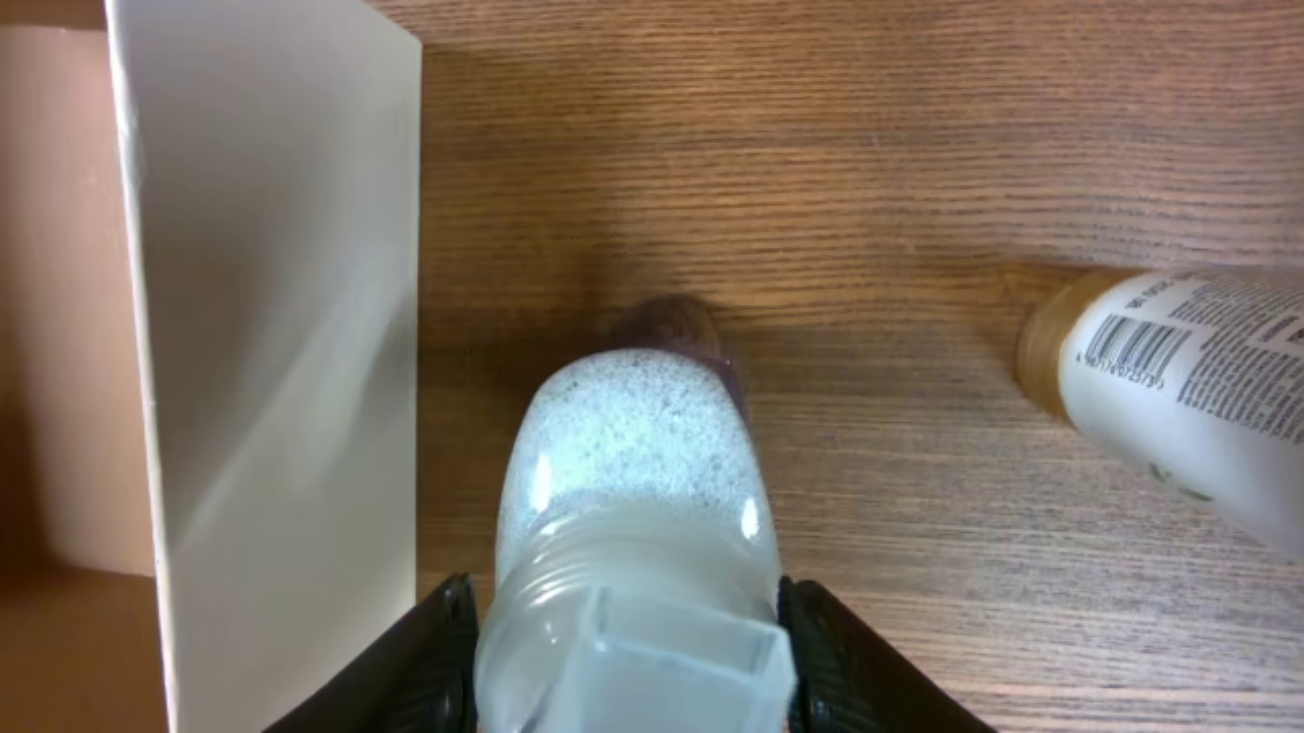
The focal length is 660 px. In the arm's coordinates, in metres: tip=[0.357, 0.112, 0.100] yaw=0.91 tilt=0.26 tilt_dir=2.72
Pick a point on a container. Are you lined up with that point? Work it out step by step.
Container: at (1162, 353)
Going straight down, the gripper lands at: (644, 606)
Offset right in the picture ≈ 0.101 m
Offset up in the picture ≈ 0.030 m
Picture right, in the arm's axes = (cos(yaw), sin(yaw)) = (cos(0.91), sin(0.91)) = (0.614, 0.790)
Picture up, in the arm's axes = (-sin(yaw), cos(yaw)) = (-0.790, 0.614)
Move = offset right * picture right + offset up * picture up = 0.101 * (0.614, 0.790) + 0.030 * (-0.790, 0.614) = (0.038, 0.098) m
Target = tip + move = (0.357, 0.112) + (0.038, 0.098) = (0.395, 0.210) m
Distance to move = sqrt(0.038^2 + 0.098^2) = 0.105 m
Lined up (within 0.02 m)? 0.105 >= 0.02, so no
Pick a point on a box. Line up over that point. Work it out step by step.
Box: at (210, 121)
Going straight down, the gripper lands at: (644, 606)
Offset right in the picture ≈ -0.072 m
Offset up in the picture ≈ 0.072 m
Picture right, in the arm's axes = (cos(yaw), sin(yaw)) = (cos(0.91), sin(0.91)) = (0.614, 0.790)
Picture up, in the arm's axes = (-sin(yaw), cos(yaw)) = (-0.790, 0.614)
Move = offset right * picture right + offset up * picture up = -0.072 * (0.614, 0.790) + 0.072 * (-0.790, 0.614) = (-0.101, -0.013) m
Target = tip + move = (0.357, 0.112) + (-0.101, -0.013) = (0.256, 0.099) m
Distance to move = sqrt((-0.101)^2 + (-0.013)^2) = 0.102 m
Lined up already (within 0.02 m)? 0.102 >= 0.02, so no
